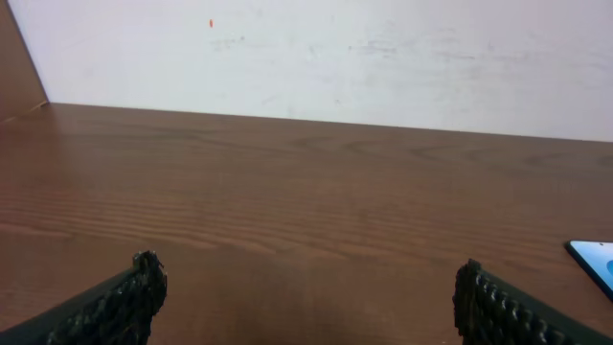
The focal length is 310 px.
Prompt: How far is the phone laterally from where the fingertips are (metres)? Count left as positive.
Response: -0.305

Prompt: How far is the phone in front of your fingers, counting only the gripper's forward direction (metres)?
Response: 0.189

